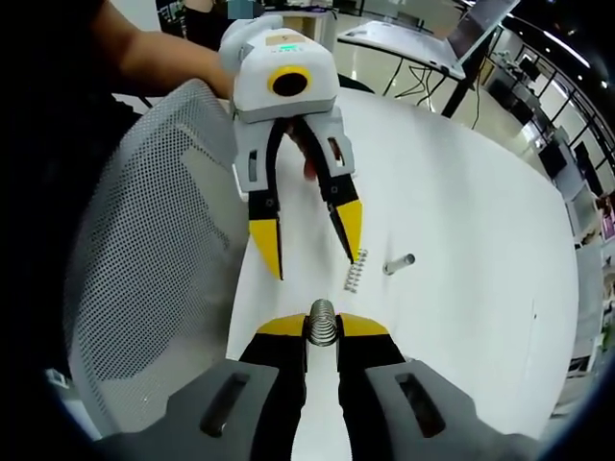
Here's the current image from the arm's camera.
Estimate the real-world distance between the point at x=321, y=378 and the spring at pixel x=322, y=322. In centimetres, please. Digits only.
14.1
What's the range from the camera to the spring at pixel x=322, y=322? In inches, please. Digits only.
4.3
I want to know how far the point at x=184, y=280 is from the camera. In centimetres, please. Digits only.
20.0
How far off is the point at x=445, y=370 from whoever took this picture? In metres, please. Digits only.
0.185
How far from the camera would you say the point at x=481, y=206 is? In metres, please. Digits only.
0.293
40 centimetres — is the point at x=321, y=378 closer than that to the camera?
Yes
